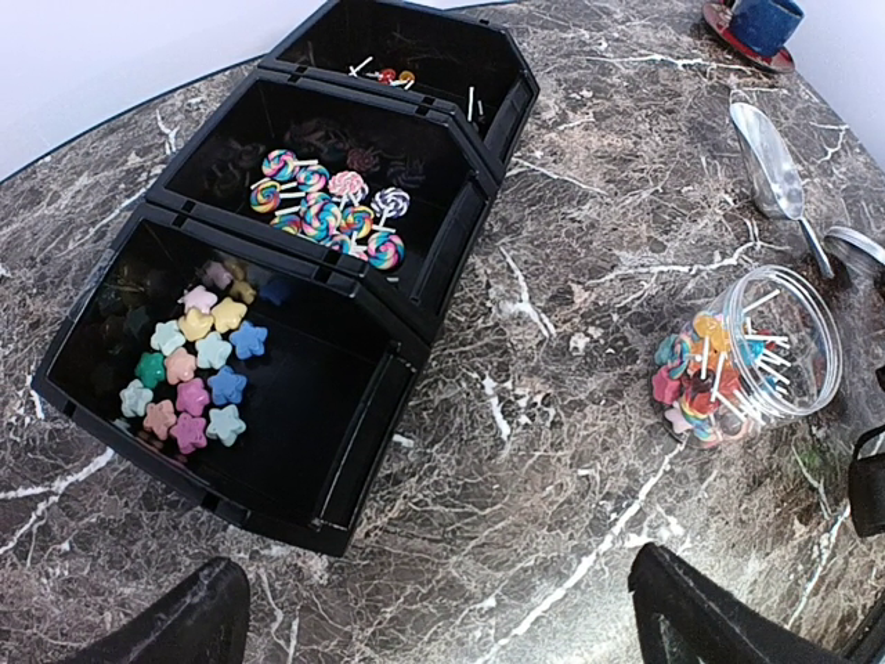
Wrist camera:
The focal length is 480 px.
the metal scoop located at <779, 194> lateral displacement: Right: 30 centimeters.
TCP vertical move in camera frame for the metal scoop located at <779, 194>: Up.
gripper lateral delta to the black tray located at <329, 386>: Left: 6 centimeters.
